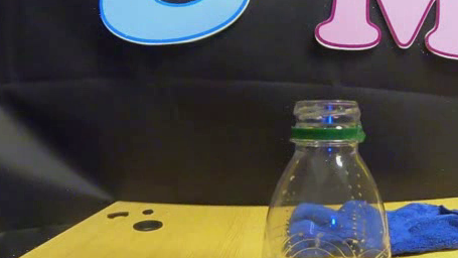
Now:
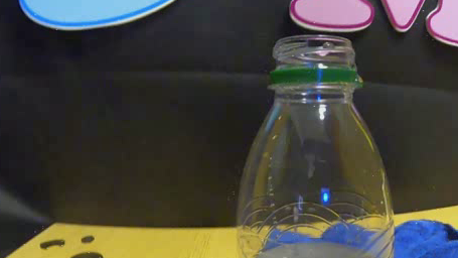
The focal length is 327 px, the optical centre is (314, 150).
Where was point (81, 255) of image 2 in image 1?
[143, 222]
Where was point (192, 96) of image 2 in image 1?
[242, 99]
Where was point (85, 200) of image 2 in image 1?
[149, 182]
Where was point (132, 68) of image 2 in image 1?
[196, 76]
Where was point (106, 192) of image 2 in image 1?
[167, 173]
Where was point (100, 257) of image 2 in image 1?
[160, 224]
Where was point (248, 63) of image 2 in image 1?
[284, 74]
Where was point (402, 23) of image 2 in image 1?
[404, 42]
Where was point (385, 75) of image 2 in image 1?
[390, 84]
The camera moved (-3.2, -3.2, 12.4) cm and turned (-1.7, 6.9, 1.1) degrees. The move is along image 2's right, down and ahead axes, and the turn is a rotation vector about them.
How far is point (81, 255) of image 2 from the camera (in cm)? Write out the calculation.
In image 1: (143, 222)
Lens distortion: too large to triangulate
Estimated depth ≈ 35.3 cm
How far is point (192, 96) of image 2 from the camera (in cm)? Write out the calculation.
In image 1: (242, 99)
Lens distortion: too large to triangulate
Estimated depth ≈ 38.0 cm
